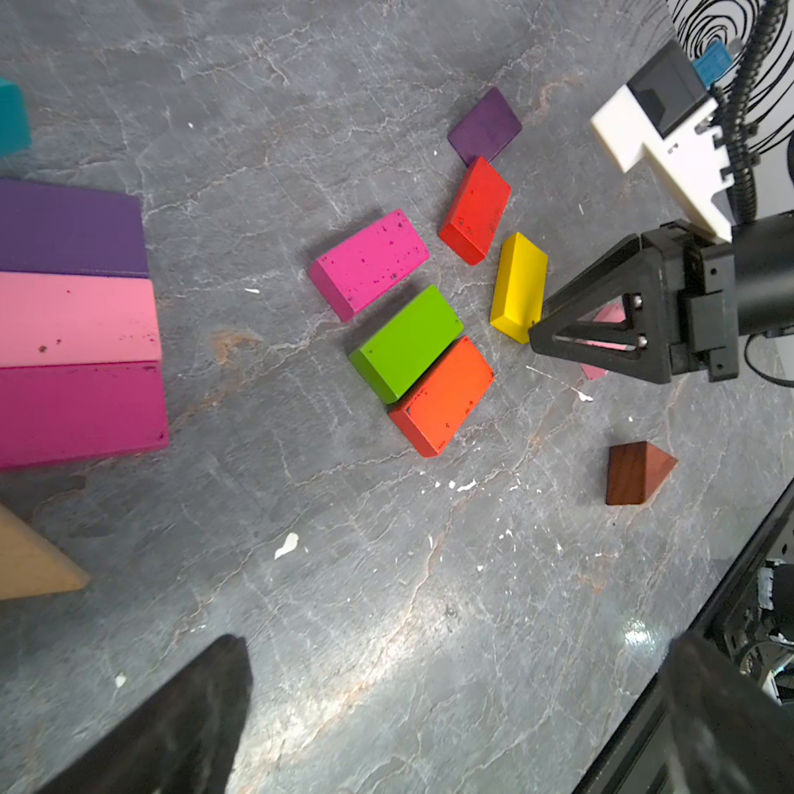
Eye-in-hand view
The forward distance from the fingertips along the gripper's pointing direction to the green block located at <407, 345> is 5.8 inches.
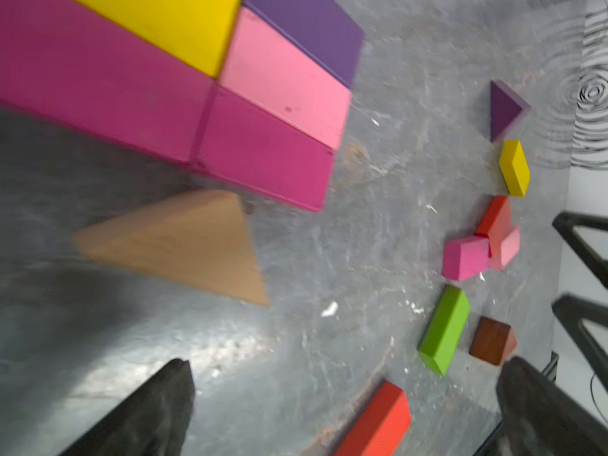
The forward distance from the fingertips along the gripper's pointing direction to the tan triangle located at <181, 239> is 0.5 inches.
